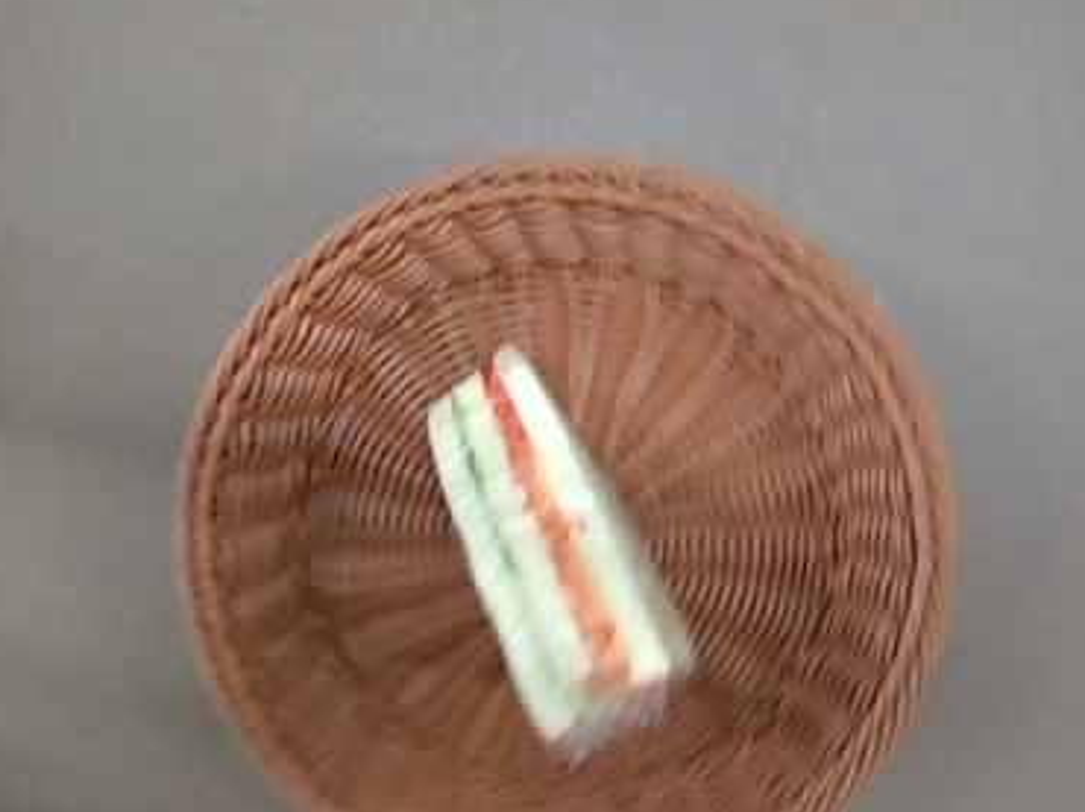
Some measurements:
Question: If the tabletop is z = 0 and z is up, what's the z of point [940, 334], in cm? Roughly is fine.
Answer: 0

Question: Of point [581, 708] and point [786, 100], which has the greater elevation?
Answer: point [581, 708]

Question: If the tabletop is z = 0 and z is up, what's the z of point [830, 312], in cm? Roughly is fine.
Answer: 6

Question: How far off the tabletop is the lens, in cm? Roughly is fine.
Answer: 47

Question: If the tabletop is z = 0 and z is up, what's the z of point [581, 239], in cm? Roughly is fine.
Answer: 3

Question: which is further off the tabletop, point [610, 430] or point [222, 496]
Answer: point [222, 496]

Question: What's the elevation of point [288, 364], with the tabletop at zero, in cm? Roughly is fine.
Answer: 4

